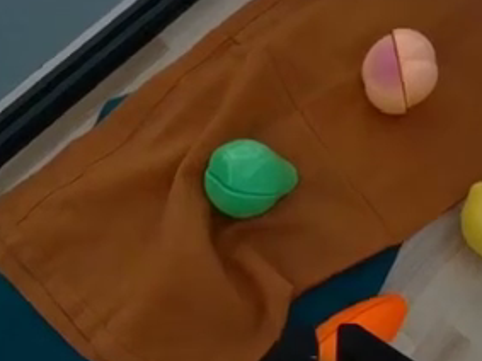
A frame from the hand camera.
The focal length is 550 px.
Q1. Would a 3.7 cm slot accommodate the green fruit widthwise? (yes/no)
A1. No

Q2. Estimate the real-world distance between the green fruit seen at x=249, y=174 and the orange cloth seen at x=162, y=281.
A2. 8.5 cm

Q3. Depth reading at the green fruit?
A3. 34.2 cm

